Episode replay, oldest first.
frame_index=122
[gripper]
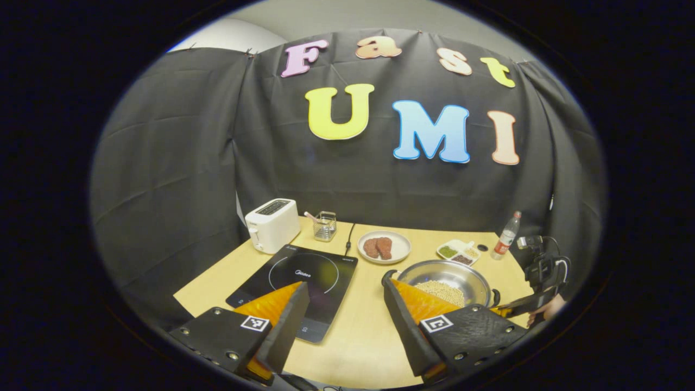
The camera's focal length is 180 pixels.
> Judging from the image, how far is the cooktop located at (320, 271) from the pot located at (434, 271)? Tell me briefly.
Roughly 36.1cm in a straight line.
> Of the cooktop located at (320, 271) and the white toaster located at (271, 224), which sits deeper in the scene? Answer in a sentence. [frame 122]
The white toaster is deeper.
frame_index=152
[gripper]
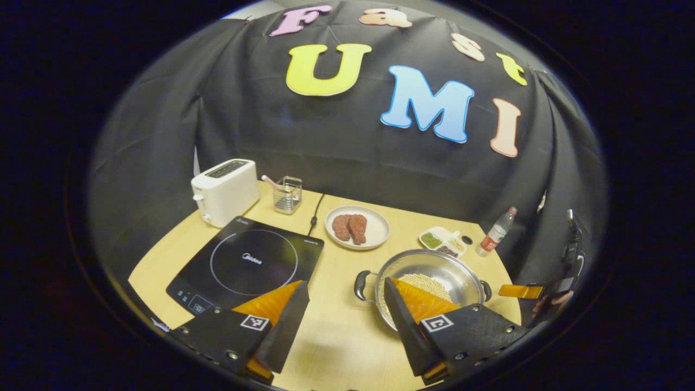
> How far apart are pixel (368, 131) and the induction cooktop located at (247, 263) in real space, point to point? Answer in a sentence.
It's about 64.8cm.
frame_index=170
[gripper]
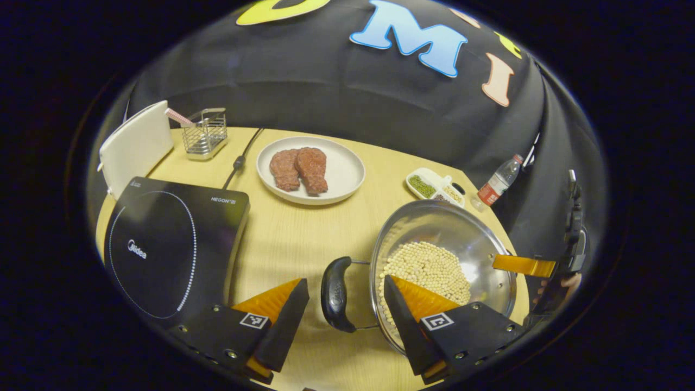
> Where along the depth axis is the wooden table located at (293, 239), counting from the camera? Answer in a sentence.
The wooden table located at (293, 239) sits about 23.4cm away.
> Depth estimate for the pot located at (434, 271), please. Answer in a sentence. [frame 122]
The camera is 45.7cm from the pot located at (434, 271).
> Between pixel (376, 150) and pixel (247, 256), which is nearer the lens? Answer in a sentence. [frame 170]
That would be pixel (247, 256).
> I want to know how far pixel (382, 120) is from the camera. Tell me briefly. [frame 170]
Maybe 50.8cm.
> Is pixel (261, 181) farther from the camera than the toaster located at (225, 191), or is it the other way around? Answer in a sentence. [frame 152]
That's pixel (261, 181).
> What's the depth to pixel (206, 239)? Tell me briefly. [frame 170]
Approximately 14.2cm.
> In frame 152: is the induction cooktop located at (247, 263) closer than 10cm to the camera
no
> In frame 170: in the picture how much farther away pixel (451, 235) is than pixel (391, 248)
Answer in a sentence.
It's 3.5cm farther away.
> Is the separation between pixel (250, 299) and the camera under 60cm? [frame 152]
yes
